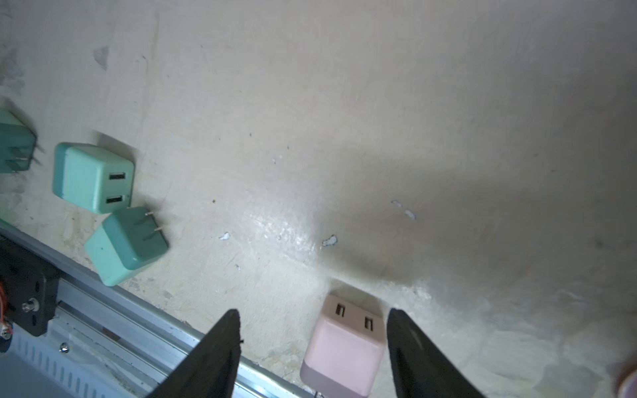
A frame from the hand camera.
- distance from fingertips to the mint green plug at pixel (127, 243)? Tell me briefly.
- The mint green plug at pixel (127, 243) is located 151 millimetres from the end effector's fingertips.
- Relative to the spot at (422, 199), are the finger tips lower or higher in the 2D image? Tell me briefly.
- The finger tips are lower in the 2D image.
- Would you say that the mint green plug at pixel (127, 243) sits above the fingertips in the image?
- Yes.
